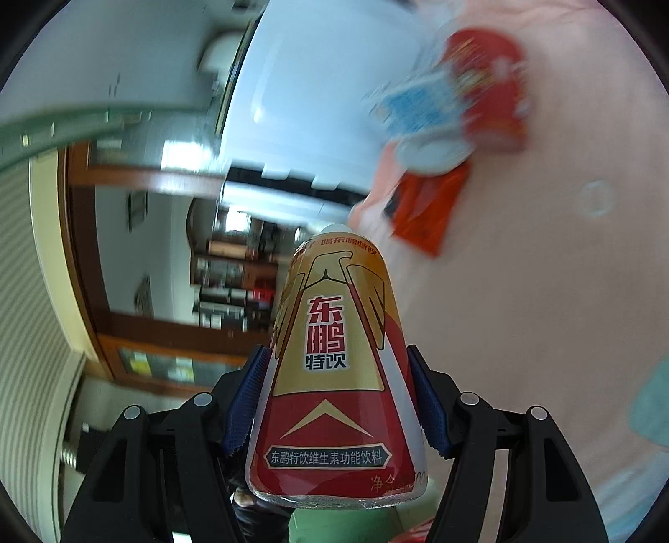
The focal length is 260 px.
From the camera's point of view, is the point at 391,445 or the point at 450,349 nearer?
the point at 391,445

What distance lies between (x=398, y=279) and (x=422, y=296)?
5.2 cm

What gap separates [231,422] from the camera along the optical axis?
0.067 meters

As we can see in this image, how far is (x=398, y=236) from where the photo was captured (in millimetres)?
280

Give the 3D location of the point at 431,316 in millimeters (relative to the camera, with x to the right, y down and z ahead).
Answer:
(104, 38, 250)

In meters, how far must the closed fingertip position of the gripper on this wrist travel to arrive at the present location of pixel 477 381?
0.142

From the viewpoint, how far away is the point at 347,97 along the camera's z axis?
233mm

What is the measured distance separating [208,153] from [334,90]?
0.905 m

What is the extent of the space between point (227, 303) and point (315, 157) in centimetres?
511.1

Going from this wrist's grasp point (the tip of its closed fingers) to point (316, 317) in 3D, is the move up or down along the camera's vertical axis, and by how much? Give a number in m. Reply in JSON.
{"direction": "up", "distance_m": 0.022}

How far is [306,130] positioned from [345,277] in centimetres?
22.1

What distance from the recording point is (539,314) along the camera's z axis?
0.138 m

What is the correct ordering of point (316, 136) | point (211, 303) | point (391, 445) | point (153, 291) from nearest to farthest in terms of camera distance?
point (391, 445), point (316, 136), point (153, 291), point (211, 303)

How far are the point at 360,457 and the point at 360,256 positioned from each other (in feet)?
0.281

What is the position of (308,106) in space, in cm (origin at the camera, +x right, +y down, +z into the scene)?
(-2.5, -18.9, 23.1)

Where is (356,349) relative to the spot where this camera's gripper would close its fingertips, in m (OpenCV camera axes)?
(0.008, -0.012, -0.042)

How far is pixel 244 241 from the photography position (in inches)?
205.00

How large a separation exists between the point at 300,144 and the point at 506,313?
0.267 meters

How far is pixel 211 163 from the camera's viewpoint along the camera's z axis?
0.916 m

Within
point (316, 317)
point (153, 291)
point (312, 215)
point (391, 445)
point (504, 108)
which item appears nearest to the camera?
point (391, 445)

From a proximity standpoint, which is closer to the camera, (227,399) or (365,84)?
(227,399)

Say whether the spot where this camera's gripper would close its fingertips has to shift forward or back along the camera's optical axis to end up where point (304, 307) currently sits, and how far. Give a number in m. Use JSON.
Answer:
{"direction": "back", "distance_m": 0.027}

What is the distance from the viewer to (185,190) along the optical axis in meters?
0.900

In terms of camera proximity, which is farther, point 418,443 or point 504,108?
point 504,108

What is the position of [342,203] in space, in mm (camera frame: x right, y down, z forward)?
(19, -136, 440)

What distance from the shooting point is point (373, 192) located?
34.3 centimetres

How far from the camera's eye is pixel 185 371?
138.1 cm
